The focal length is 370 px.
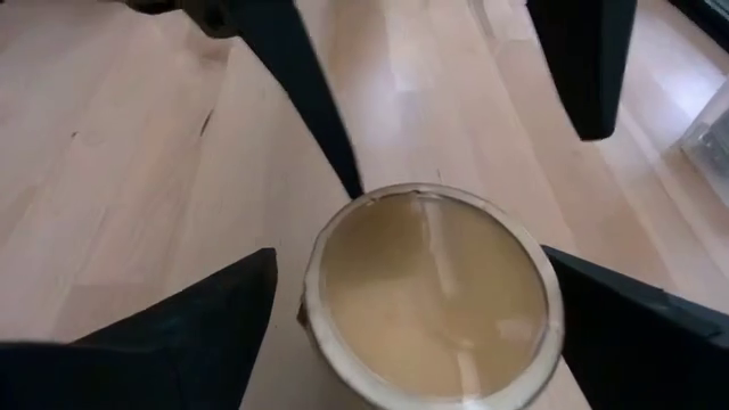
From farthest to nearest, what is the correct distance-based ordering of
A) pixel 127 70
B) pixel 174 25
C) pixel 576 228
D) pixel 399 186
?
pixel 174 25 → pixel 127 70 → pixel 576 228 → pixel 399 186

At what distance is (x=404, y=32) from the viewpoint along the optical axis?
0.36 m

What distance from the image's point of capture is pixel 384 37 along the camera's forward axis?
1.148 ft

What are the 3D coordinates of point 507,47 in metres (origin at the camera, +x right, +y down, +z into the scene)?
(0.136, -0.151, 0.348)

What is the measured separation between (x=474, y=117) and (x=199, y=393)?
0.27 meters

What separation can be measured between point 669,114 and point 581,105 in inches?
10.27

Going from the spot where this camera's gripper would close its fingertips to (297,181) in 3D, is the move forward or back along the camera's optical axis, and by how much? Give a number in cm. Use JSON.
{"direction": "forward", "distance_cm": 13.1}

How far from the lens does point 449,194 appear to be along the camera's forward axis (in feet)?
0.33

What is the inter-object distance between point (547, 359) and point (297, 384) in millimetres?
126

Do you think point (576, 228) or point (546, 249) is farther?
point (576, 228)

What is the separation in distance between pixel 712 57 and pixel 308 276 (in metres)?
0.47

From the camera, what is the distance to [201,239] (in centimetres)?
21.2

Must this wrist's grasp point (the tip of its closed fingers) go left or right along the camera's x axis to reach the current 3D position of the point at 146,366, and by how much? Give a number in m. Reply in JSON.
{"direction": "left", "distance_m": 0.043}

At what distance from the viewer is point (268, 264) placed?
0.10 meters

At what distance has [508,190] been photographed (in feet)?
0.80

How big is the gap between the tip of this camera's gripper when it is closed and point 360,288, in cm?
2.5

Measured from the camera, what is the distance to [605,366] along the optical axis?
0.253 ft

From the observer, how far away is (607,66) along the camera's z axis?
0.341 feet

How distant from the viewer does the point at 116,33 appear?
0.34 metres

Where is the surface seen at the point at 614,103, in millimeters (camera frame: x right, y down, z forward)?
(73, -30, 107)

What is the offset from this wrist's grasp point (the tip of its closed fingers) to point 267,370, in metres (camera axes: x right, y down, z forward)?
(-0.055, 0.058, 0.063)

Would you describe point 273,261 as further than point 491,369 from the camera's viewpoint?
Yes

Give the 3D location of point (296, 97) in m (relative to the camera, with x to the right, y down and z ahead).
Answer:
(-0.017, -0.028, 0.096)

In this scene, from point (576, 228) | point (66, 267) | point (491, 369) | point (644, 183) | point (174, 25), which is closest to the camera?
point (491, 369)

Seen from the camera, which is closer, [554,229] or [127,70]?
[554,229]

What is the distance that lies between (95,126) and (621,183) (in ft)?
1.21
